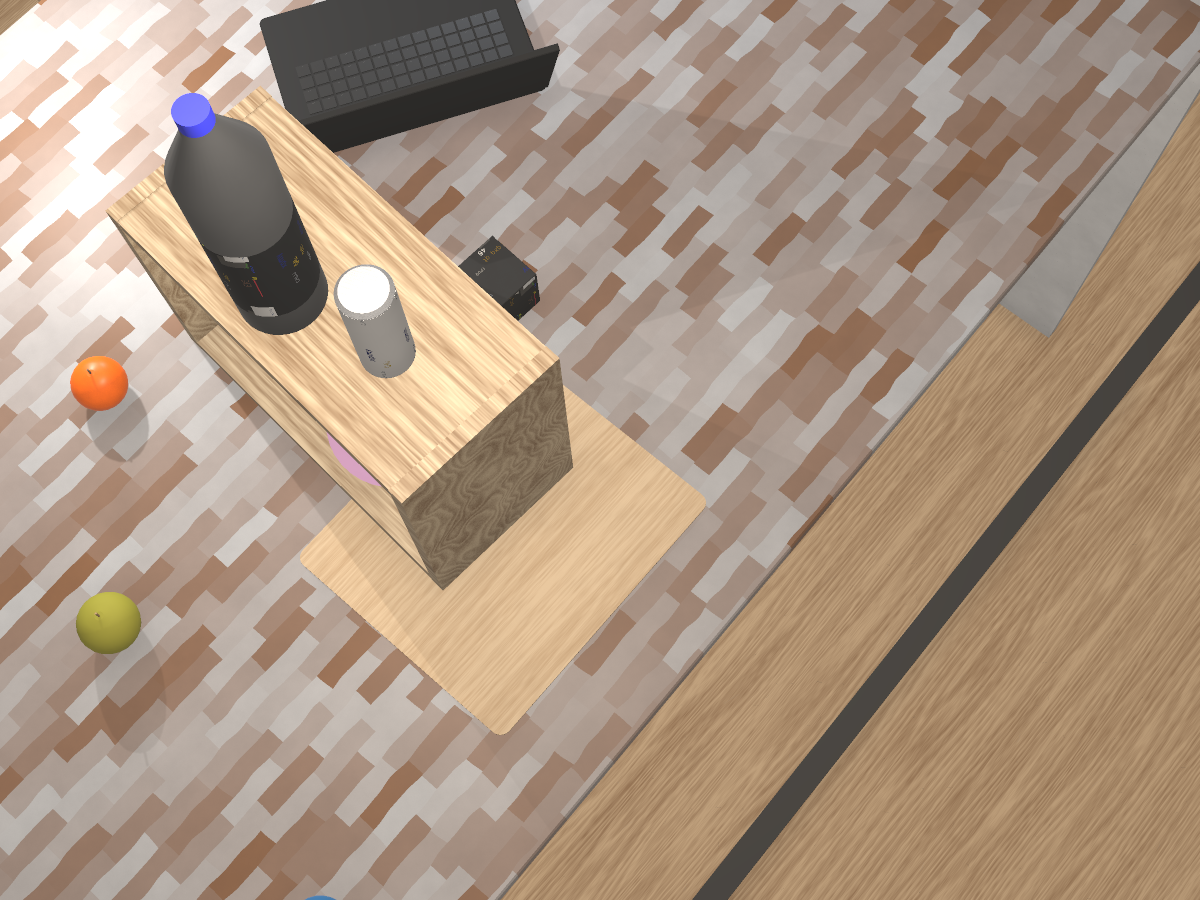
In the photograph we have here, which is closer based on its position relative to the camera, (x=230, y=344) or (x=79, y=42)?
(x=230, y=344)

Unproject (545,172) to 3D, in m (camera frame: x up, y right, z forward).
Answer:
(0.338, -0.066, 1.812)

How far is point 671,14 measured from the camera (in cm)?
188.9

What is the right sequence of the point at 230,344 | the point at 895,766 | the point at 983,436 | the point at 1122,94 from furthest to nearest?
1. the point at 983,436
2. the point at 895,766
3. the point at 1122,94
4. the point at 230,344

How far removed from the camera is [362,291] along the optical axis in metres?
1.274

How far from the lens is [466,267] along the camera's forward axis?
1692mm

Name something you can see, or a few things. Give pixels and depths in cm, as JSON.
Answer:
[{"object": "bottle", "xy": [244, 217], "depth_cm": 121.1}]

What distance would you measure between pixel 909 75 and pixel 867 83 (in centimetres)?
5.4

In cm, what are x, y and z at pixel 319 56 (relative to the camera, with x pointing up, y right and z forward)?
(49.4, -35.2, 186.6)

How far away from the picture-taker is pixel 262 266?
4.218 feet

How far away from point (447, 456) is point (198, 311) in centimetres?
47.4

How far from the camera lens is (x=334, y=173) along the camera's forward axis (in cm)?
147.0

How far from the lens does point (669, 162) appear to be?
181.3cm

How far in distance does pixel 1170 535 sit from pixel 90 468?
1807mm

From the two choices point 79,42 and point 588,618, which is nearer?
point 588,618

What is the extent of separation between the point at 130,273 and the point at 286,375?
488 millimetres

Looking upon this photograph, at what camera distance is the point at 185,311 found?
1658 millimetres

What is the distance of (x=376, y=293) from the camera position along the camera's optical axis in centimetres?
127.3
